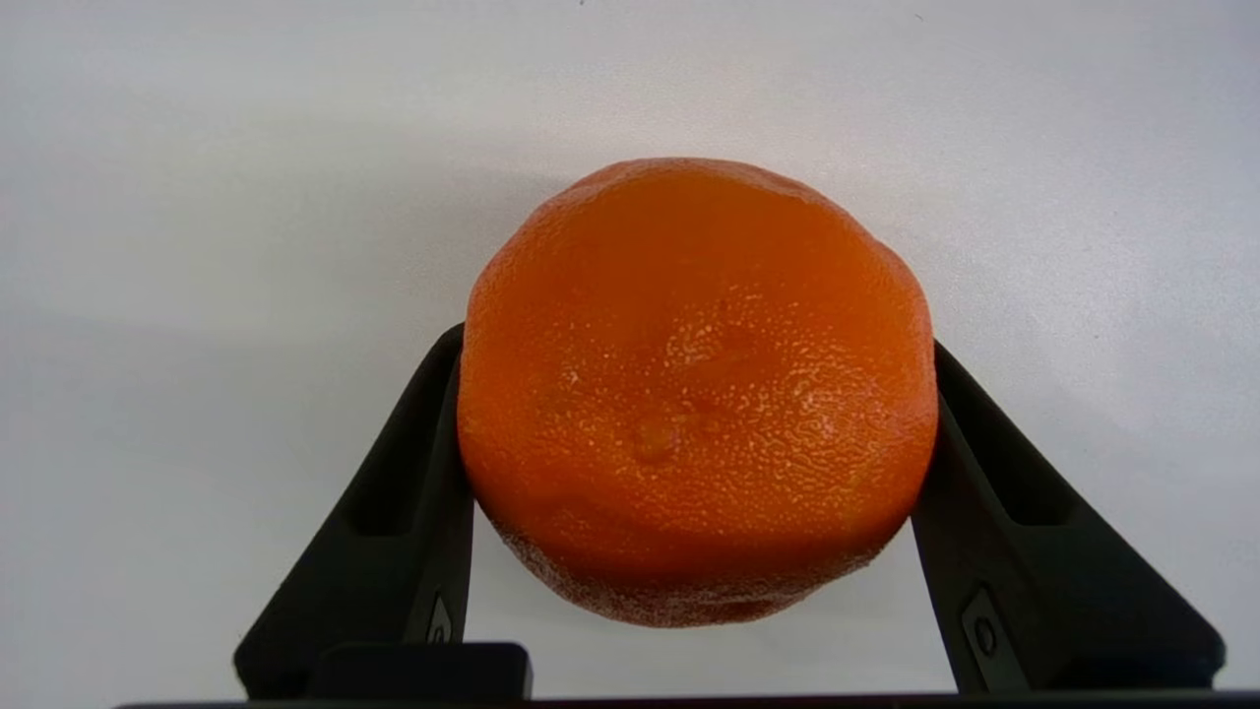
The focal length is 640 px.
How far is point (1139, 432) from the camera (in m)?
0.148
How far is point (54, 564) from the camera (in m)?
0.165
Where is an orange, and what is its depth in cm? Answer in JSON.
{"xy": [697, 375], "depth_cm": 7.3}
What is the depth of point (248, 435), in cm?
15.7
